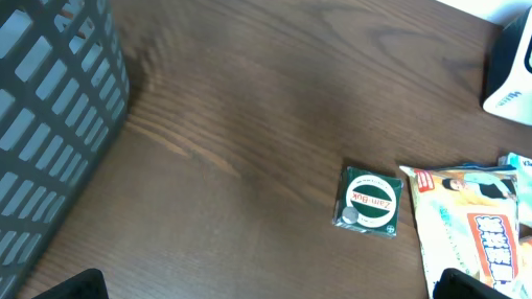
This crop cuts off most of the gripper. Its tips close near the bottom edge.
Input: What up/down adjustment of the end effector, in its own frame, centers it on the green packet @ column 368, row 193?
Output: down by 10.9 centimetres
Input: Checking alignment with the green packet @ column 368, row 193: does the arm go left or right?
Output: right
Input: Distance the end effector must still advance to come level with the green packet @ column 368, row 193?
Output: ~24.0 centimetres
